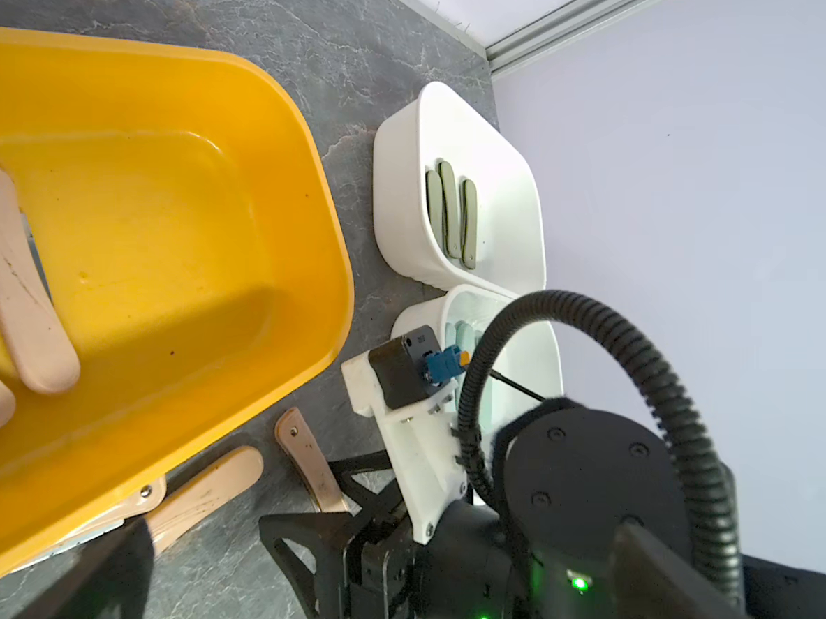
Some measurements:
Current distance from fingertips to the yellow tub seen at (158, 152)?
0.250 m
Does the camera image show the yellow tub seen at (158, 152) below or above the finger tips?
above
